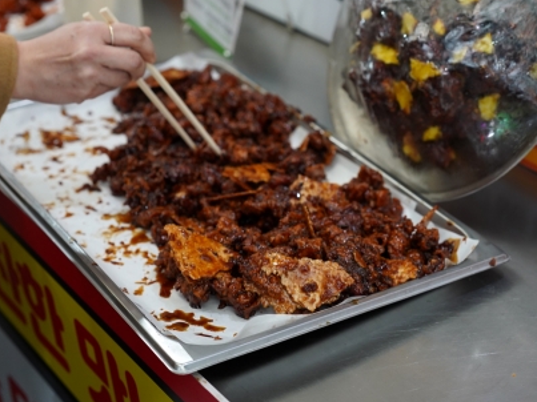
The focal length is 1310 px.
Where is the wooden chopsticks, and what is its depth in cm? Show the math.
Location: (171, 95)
Edges: (87, 12), (217, 155)
Apparent span = sqrt((217 - 87)^2 + (155 - 12)^2) = 193 px
True span: about 18.4 cm
Depth = focal length * true span / apparent span = 1310 * 18.4 / 193 = 124.9 cm
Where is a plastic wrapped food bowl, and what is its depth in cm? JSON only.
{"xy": [459, 35], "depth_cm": 122.9}
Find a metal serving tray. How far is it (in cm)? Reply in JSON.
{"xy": [260, 340], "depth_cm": 108.8}
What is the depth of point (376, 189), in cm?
128.6
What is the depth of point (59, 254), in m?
1.232
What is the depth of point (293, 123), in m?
1.425
